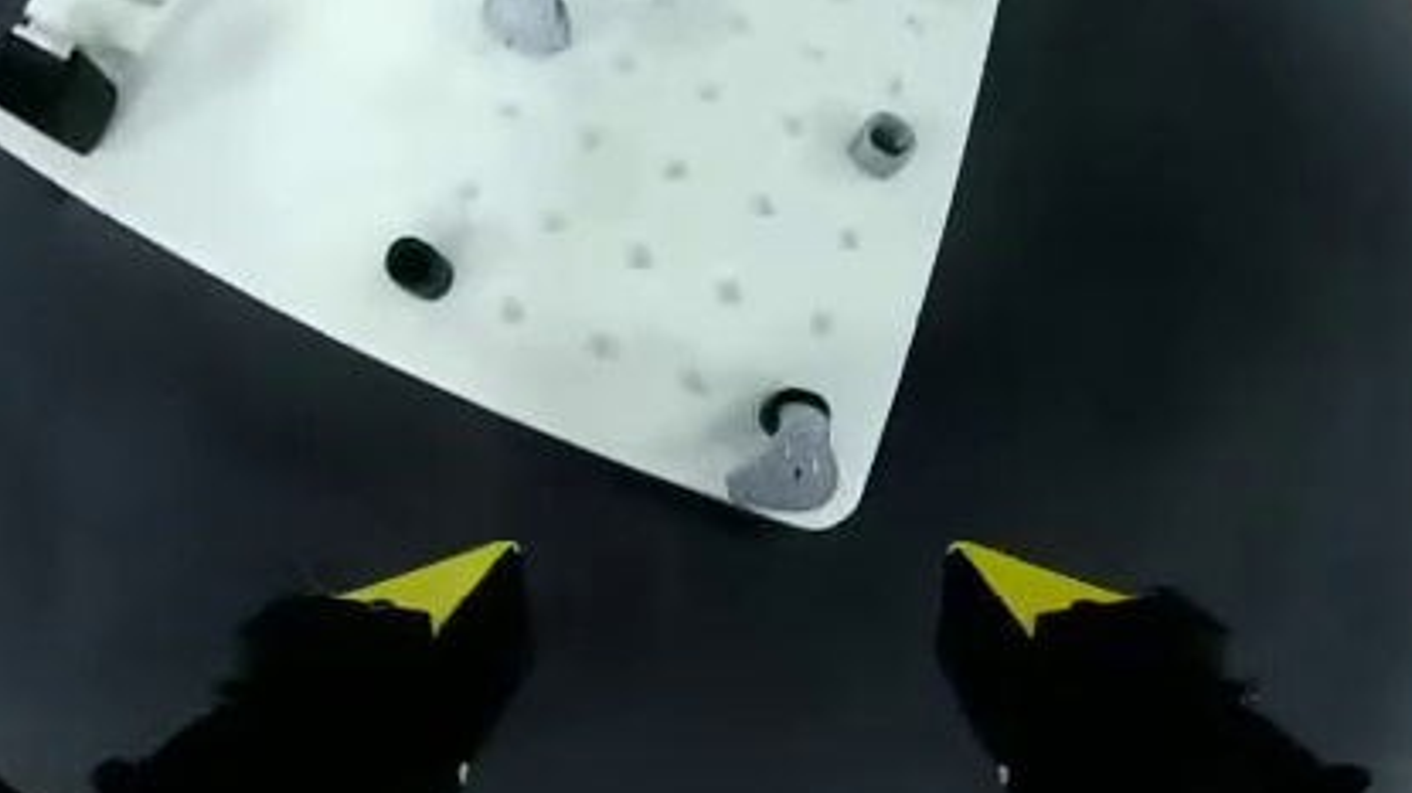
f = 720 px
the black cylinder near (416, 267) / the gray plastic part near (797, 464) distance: 8.2 cm
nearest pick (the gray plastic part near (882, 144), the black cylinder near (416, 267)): the black cylinder
